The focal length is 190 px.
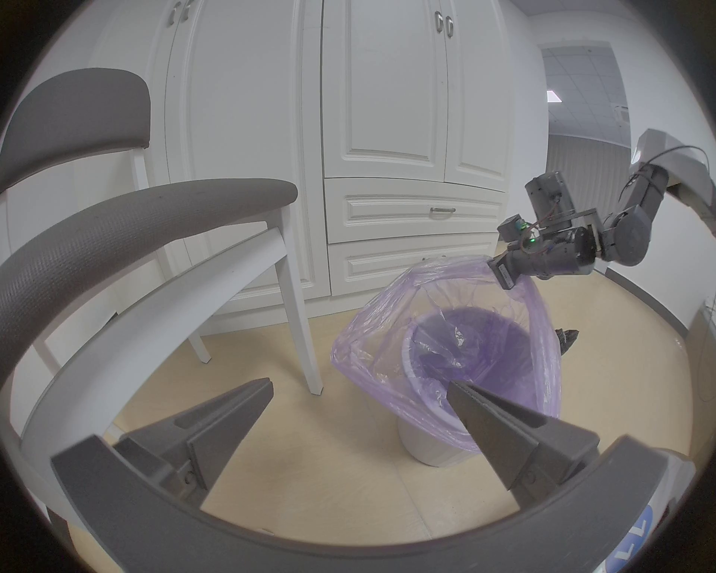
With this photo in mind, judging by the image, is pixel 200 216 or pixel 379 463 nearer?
pixel 200 216

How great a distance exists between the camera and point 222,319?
0.566 m

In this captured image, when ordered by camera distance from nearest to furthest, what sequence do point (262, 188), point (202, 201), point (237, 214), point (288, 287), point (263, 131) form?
point (202, 201)
point (237, 214)
point (262, 188)
point (288, 287)
point (263, 131)

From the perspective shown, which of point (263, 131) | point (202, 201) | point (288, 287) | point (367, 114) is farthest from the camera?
point (367, 114)

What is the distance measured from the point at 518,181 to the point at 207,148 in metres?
2.246

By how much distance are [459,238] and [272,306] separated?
74.7 centimetres

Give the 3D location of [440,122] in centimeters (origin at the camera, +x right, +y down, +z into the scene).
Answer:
(26.3, -51.9, 46.0)

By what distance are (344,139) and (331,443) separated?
71.0 centimetres

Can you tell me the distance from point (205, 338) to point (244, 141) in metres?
0.630

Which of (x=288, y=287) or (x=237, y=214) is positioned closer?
(x=237, y=214)

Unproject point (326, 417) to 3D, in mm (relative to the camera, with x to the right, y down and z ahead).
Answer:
(-69, 290, 376)

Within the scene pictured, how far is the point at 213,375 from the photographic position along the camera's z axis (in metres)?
0.443

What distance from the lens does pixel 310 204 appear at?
48.4 centimetres

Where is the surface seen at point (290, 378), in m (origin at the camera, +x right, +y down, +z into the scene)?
(-0.175, 0.239, 0.464)

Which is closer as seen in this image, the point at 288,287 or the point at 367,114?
the point at 288,287

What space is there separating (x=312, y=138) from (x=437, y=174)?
0.399m

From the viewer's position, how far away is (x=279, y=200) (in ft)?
0.582

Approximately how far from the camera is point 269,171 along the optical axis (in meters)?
0.411

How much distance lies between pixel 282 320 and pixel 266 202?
55.8 cm

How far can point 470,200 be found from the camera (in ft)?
2.057

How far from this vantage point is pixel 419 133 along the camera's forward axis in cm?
46.6

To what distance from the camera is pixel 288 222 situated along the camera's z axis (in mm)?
240

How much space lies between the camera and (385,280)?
0.691 meters
